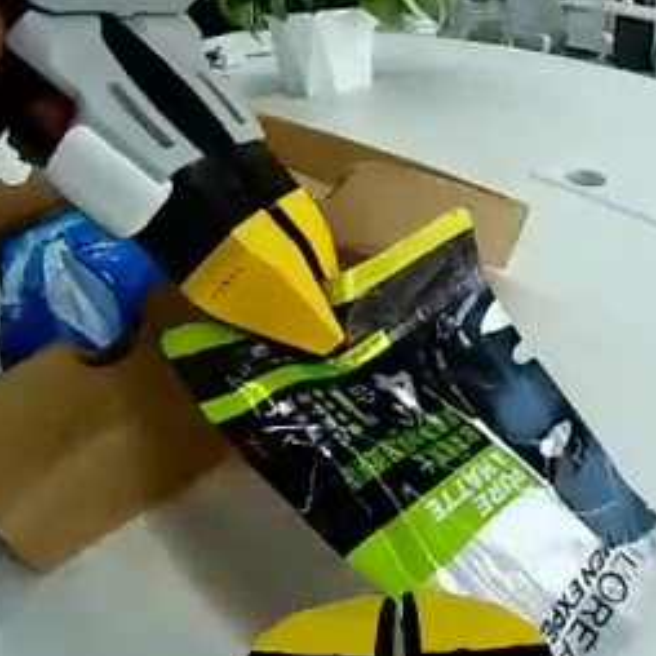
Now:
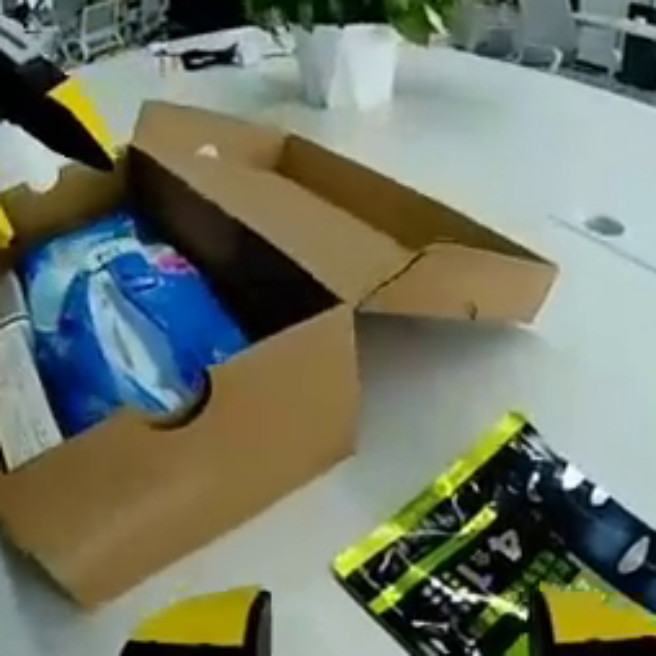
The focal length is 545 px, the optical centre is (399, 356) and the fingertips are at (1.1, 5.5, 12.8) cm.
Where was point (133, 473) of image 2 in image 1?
[72, 417]
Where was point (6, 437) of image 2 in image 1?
out of view
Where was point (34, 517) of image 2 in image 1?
out of view
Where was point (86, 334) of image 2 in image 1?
[40, 298]
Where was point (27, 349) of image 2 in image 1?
out of view
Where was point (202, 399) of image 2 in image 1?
[130, 332]
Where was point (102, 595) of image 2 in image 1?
[56, 555]
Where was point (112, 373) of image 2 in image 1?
[59, 329]
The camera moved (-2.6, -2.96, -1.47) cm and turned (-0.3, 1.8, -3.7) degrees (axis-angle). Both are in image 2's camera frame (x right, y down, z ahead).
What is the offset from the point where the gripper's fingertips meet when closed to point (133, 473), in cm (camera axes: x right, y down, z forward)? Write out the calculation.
Same point in image 1: (72, 417)
Lens distortion: too large to triangulate
Depth ~ 17.4 cm
Right of the camera ~ -9.5 cm
Down from the camera ~ 4.2 cm
Offset = (right, down, depth) - fingertips = (-9.5, 4.2, 17.4) - (1.1, 5.5, 12.8) = (-10.6, -1.3, 4.6) cm
Between the fingers? no
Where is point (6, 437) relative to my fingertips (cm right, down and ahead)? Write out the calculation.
Same point in image 1: out of view, so can't triangulate
Depth ~ 18.2 cm
Right of the camera ~ -16.3 cm
Down from the camera ~ 3.4 cm
Offset = (right, down, depth) - fingertips = (-16.3, 3.4, 18.2) - (1.1, 5.5, 12.8) = (-17.4, -2.1, 5.4) cm
Between the fingers? no
